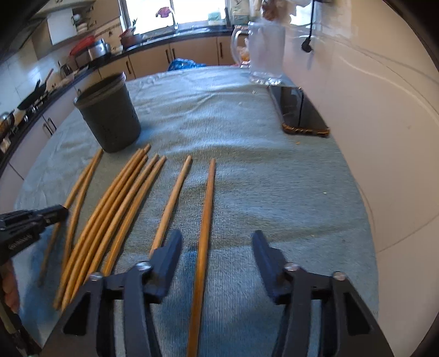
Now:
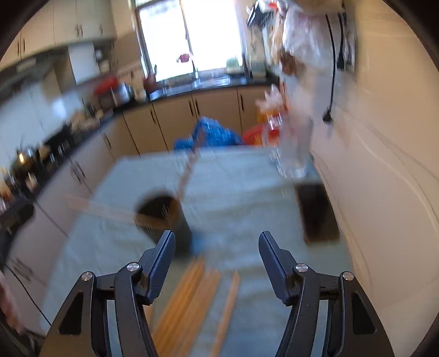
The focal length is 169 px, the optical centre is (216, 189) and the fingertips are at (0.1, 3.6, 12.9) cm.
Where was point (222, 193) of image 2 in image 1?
[182, 94]
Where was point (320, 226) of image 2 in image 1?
[302, 119]
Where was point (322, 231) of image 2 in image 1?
[305, 123]
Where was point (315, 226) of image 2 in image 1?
[295, 118]
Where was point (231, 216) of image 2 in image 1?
[190, 109]
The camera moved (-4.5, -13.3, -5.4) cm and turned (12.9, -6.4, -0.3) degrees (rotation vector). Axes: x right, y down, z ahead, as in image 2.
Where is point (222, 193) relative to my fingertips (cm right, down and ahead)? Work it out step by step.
Match in image 1: (182, 94)
Lens distortion: too large to triangulate
Depth by eye ≈ 39.7 cm
Right of the camera = (x − centre x) × depth / focal length = (222 − 216) × 39.7 / 169 = 1.4 cm
Down from the camera = (y − centre y) × depth / focal length = (193 − 189) × 39.7 / 169 = 0.9 cm
Offset = (right, down, depth) − fingertips = (1.4, 0.9, 39.7) − (0.1, 3.6, 12.9) = (1.3, -2.7, 26.8) cm
Would closing now pinch that exact spot? no
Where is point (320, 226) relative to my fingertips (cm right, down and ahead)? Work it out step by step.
Match in image 1: (302, 119)
Lens distortion: too large to triangulate
Depth by eye ≈ 28.0 cm
Right of the camera ≈ 20.4 cm
Down from the camera ≈ 7.3 cm
Offset = (right, down, depth) − fingertips = (20.4, 7.3, 28.0) − (0.1, 3.6, 12.9) = (20.3, 3.7, 15.1) cm
Would closing now pinch that exact spot? no
